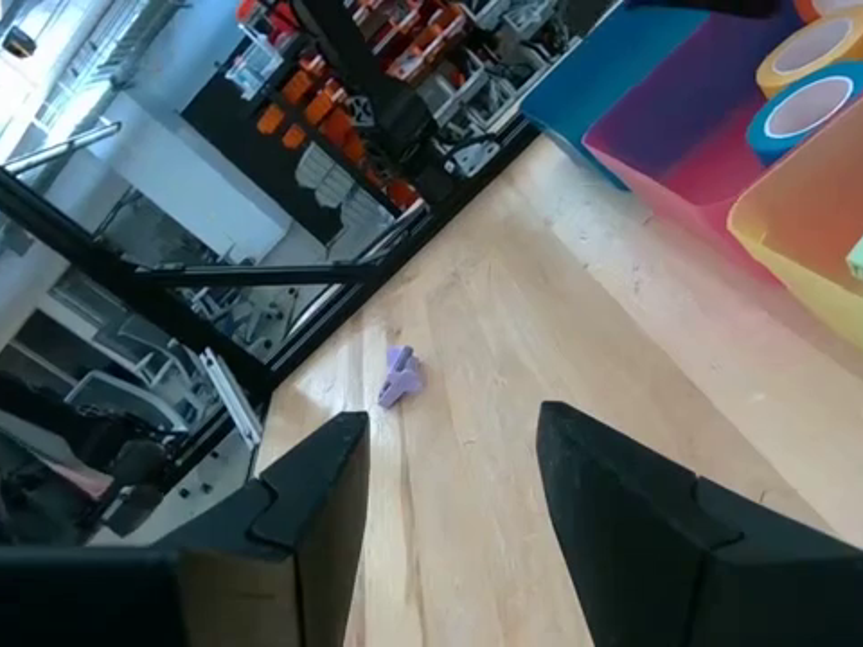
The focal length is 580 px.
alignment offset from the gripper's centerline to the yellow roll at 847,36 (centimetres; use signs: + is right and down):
23.8, -9.5
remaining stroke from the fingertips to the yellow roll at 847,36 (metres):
0.255
